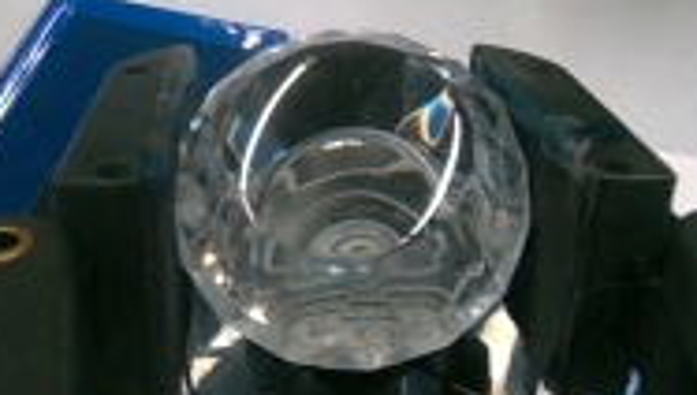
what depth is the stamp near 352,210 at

99 mm

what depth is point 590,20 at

262 mm

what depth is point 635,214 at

85 mm

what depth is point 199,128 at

98 mm

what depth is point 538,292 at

97 mm

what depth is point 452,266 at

94 mm

